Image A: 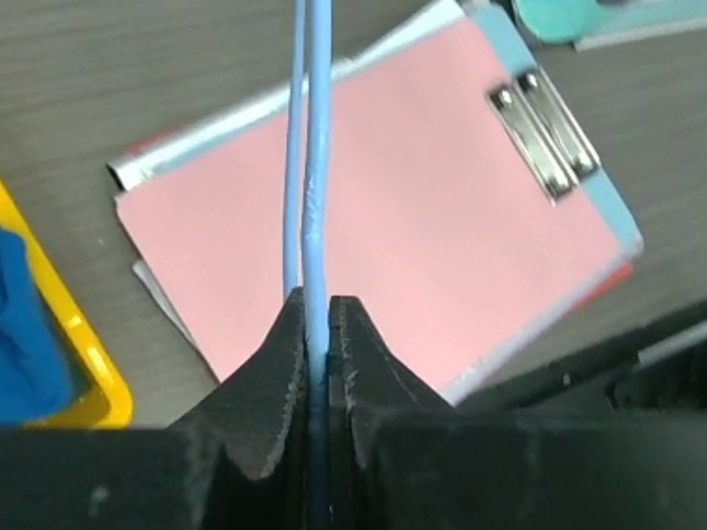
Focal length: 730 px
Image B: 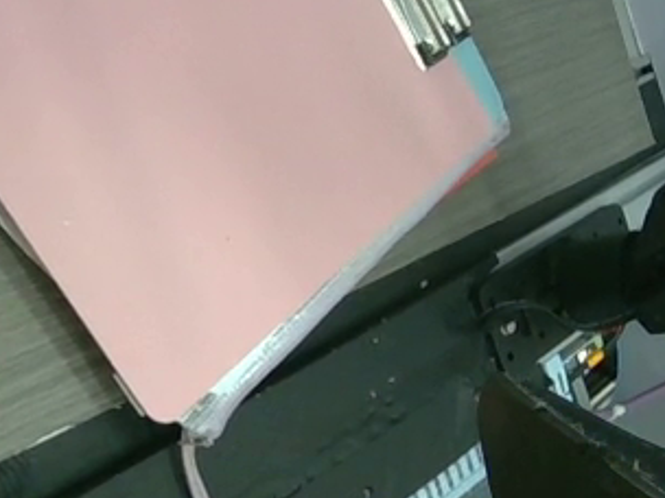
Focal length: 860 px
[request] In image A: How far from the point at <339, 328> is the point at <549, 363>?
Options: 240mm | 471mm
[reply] 471mm
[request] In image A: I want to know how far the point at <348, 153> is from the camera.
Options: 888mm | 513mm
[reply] 513mm
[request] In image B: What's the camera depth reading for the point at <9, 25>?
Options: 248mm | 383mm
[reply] 383mm
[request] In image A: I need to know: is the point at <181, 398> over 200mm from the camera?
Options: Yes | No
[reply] Yes
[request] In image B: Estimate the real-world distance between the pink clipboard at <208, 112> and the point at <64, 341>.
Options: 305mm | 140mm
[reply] 140mm
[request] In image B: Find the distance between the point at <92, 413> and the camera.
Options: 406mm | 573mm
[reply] 406mm
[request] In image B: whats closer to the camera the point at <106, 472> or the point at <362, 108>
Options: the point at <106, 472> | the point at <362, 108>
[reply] the point at <106, 472>
